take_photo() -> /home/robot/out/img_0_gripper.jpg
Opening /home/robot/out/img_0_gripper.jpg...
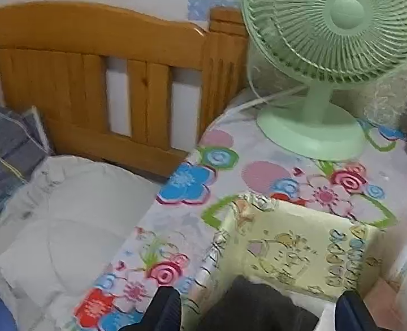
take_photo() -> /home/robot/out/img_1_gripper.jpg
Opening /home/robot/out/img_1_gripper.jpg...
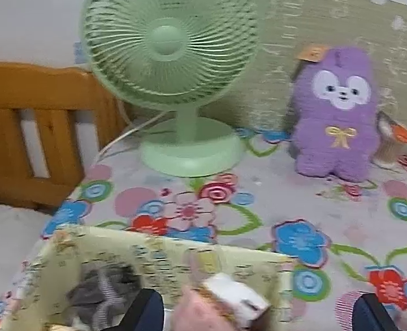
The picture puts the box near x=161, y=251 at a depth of 26.7 cm.
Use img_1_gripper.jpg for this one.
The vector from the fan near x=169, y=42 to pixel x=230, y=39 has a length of 6.9 cm.
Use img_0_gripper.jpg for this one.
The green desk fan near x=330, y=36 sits 32.6 cm from the camera.
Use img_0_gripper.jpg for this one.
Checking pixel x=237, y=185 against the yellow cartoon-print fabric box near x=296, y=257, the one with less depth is the yellow cartoon-print fabric box near x=296, y=257.
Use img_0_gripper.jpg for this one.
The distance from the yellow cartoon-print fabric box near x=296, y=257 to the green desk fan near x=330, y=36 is 22.8 cm.
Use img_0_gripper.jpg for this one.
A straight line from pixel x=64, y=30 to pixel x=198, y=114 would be 35.8 cm long.
